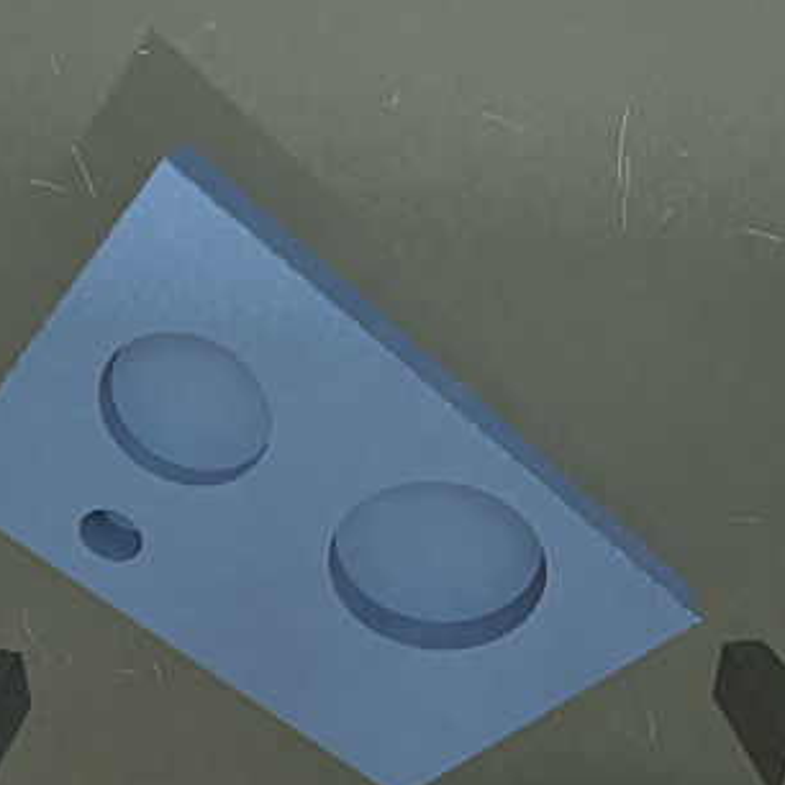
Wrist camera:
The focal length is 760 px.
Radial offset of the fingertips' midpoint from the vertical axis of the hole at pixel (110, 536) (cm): 8 cm
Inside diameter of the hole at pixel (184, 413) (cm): 4 cm
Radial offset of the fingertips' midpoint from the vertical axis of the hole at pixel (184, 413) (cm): 5 cm
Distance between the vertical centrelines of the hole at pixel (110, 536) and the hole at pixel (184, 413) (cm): 4 cm
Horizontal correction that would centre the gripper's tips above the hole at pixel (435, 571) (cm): 4 cm
